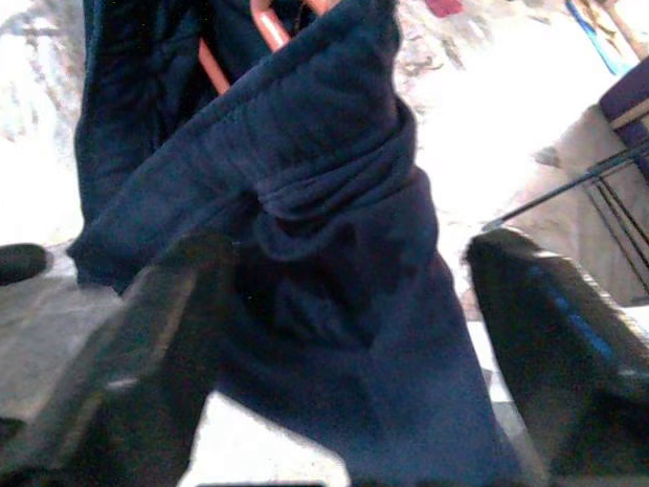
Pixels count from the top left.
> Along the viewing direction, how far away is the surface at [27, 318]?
28.6 inches.
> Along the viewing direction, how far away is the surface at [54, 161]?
32.4 inches.
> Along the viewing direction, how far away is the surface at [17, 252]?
28.5 inches.
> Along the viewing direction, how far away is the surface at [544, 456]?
2.8 inches.
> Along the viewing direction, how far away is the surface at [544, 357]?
2.8 inches.
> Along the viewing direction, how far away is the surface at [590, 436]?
2.5 inches.
